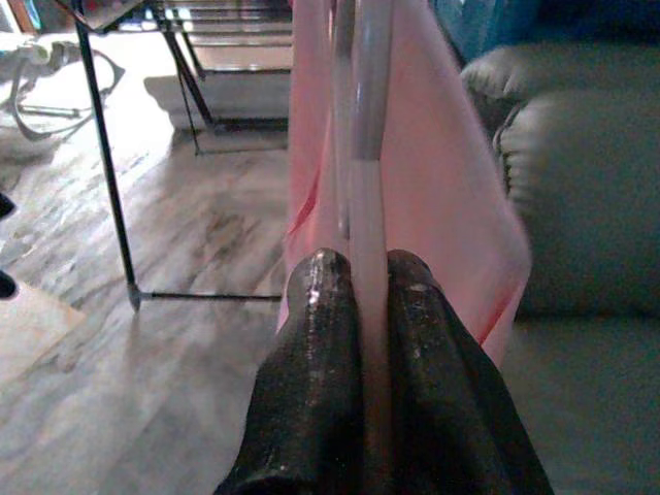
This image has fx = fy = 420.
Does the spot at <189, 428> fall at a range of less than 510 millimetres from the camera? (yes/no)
no
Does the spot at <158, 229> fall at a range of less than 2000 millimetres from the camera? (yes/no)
yes
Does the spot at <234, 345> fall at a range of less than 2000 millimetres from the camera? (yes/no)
yes
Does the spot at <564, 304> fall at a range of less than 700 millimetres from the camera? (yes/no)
yes
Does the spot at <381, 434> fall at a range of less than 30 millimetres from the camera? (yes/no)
no
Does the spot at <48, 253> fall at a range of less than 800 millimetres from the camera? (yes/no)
no
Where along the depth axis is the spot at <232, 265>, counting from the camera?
~1036 millimetres
